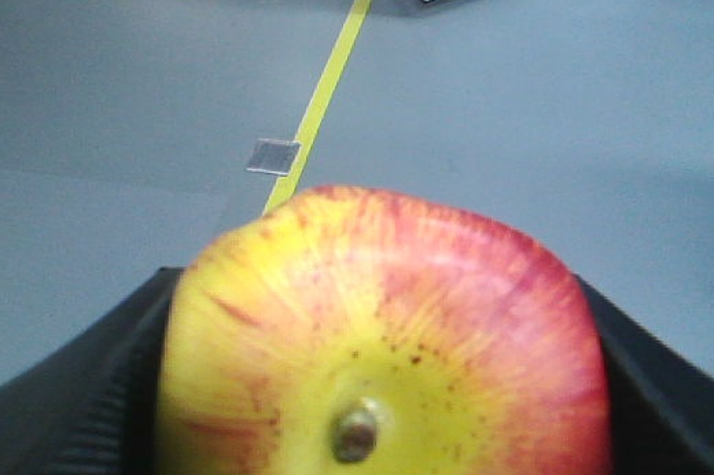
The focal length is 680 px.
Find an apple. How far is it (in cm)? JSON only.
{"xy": [387, 309], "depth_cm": 9.1}
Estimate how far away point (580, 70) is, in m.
1.858
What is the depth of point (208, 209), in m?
1.634
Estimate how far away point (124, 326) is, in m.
0.094
